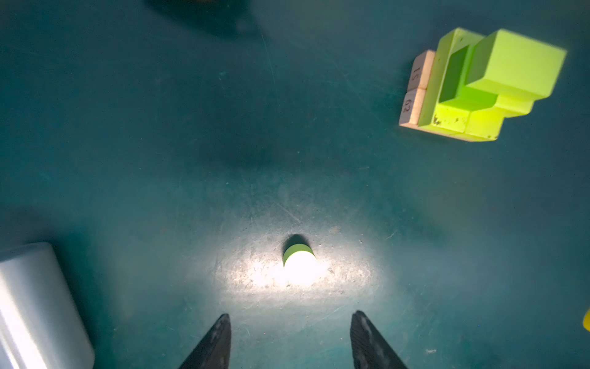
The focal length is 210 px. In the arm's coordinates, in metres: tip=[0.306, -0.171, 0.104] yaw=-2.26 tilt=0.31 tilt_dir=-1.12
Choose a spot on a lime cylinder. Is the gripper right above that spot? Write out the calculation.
Lime cylinder: pixel (299, 263)
Going straight down, the gripper lands at: (276, 237)
Offset right in the image ≈ 0.018 m
Offset up in the image ≈ -0.016 m
Image right, in the arm's axes = (cos(yaw), sin(yaw)) = (cos(-2.26), sin(-2.26)) = (-0.636, -0.772)
Image up, in the arm's axes = (-sin(yaw), cos(yaw)) = (0.772, -0.636)
Move = offset right × image right + offset up × image up = 0.018 × (-0.636, -0.772) + (-0.016) × (0.772, -0.636) = (-0.024, -0.004) m
New position = tip + move = (0.306, -0.171) + (-0.024, -0.004) = (0.282, -0.175) m
Length of the move = √((-0.024)² + (-0.004)²) = 0.024 m
Lined up (within 0.02 m)? 0.024 ≥ 0.02, so no
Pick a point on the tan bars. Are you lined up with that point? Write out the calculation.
Tan bars: pixel (415, 92)
Going straight down, the gripper lands at: (276, 237)
Offset right in the image ≈ 0.110 m
Offset up in the image ≈ 0.114 m
Image right, in the arm's axes = (cos(yaw), sin(yaw)) = (cos(-2.26), sin(-2.26)) = (-0.636, -0.772)
Image up, in the arm's axes = (-sin(yaw), cos(yaw)) = (0.772, -0.636)
Move = offset right × image right + offset up × image up = 0.110 × (-0.636, -0.772) + 0.114 × (0.772, -0.636) = (0.018, -0.157) m
New position = tip + move = (0.306, -0.171) + (0.018, -0.157) = (0.324, -0.328) m
Length of the move = √(0.018² + (-0.157)²) = 0.158 m
Lined up (within 0.02 m)? 0.158 ≥ 0.02, so no
